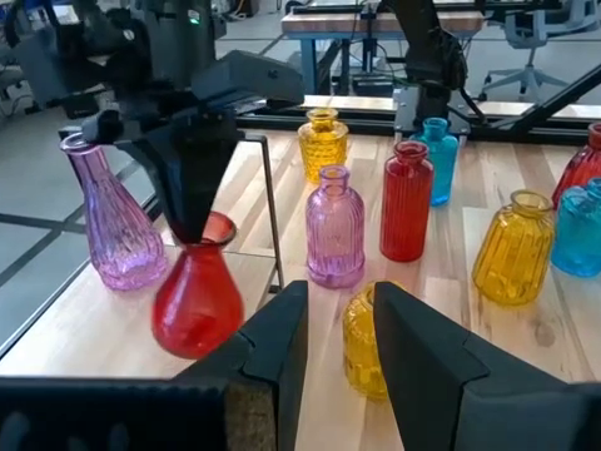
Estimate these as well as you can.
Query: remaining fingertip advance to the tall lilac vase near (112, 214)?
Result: 24.4 centimeters
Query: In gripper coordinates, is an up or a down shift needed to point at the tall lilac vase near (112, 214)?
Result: down
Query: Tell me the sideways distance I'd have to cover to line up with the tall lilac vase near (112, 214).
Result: left: 18.6 centimeters
